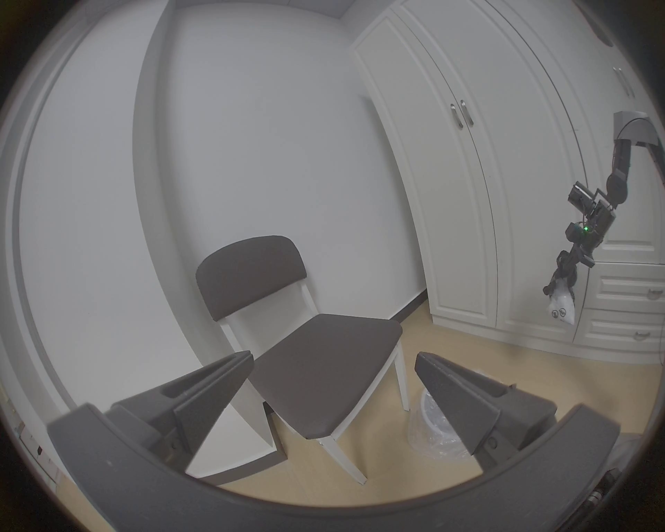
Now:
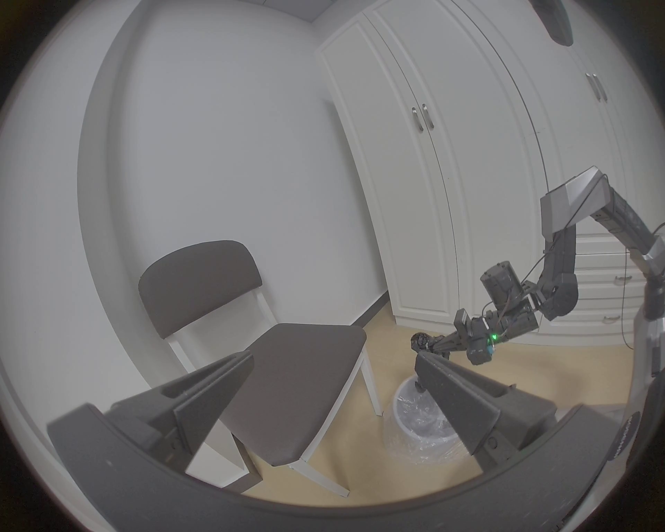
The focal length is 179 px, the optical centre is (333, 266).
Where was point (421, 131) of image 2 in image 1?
[461, 128]
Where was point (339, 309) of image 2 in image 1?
[377, 304]
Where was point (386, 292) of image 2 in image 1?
[424, 290]
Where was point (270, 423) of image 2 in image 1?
[308, 401]
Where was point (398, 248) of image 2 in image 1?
[439, 247]
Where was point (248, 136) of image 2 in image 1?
[291, 137]
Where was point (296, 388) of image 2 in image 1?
[334, 372]
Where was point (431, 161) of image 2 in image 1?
[472, 159]
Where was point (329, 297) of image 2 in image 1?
[369, 292]
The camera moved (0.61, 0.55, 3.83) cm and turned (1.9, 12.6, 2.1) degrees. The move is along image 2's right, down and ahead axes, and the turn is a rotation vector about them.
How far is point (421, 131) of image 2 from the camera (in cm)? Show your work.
Match in image 1: (461, 128)
Lens distortion: too large to triangulate
Depth ≈ 57.3 cm
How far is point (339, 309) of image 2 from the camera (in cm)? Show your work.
Match in image 1: (377, 304)
Lens distortion: small
With the camera's turn undone = (377, 304) rotated by (-1.9, -12.6, -2.1) degrees = (338, 308)
Parallax in x = 338 - 339 = -1 px, too small to triangulate
Depth ≈ 106.5 cm
